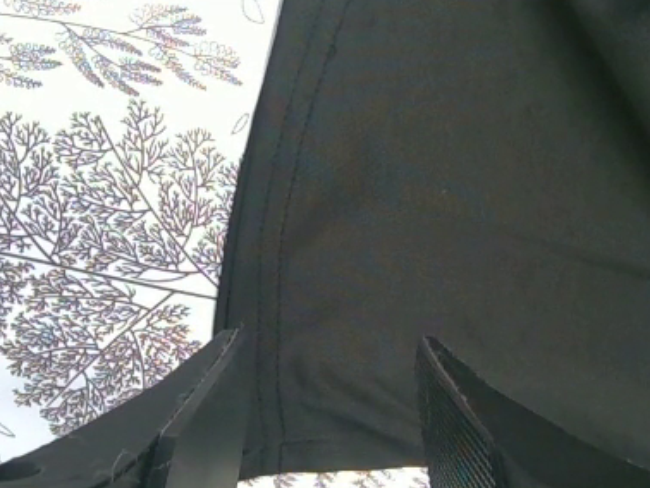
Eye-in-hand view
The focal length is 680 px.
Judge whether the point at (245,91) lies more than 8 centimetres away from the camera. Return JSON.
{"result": true}
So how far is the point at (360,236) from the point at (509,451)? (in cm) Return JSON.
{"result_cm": 13.2}
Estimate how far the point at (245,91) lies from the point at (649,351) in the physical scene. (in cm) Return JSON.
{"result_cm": 16.8}
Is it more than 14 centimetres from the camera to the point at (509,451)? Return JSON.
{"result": false}
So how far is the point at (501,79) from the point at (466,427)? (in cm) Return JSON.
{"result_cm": 14.3}
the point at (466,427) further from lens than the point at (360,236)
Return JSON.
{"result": false}
